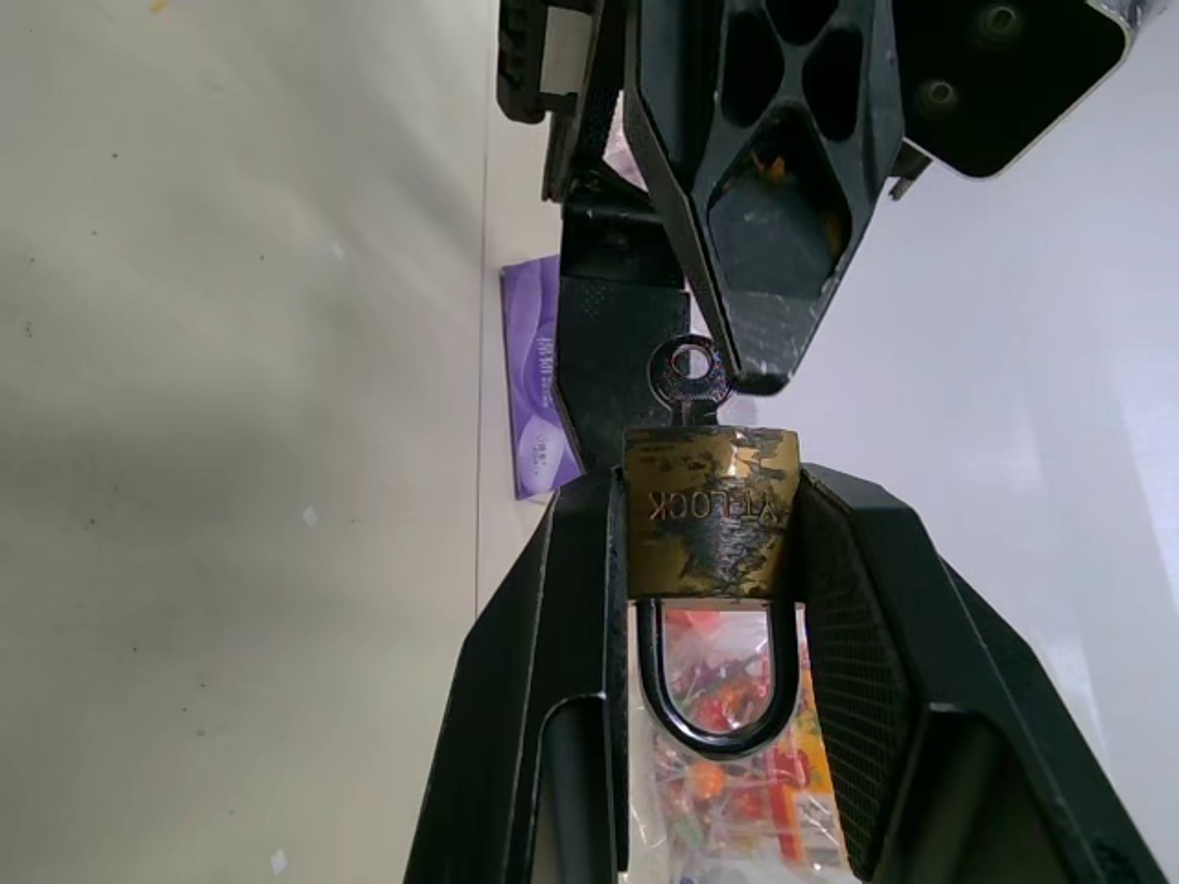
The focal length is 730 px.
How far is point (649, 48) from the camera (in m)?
0.07
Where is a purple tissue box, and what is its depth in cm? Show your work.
Position in the image: (546, 465)
Endpoints: (528, 262), (548, 490)
Size in the image = √((548 - 528)² + (490 - 262)²) = 229 px
True size ≈ 12.6 cm
Depth = focal length · true size / size in the image = 730 · 12.6 / 229 = 40.2 cm
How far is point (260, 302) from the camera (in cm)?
21.9
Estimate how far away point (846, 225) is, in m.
0.08
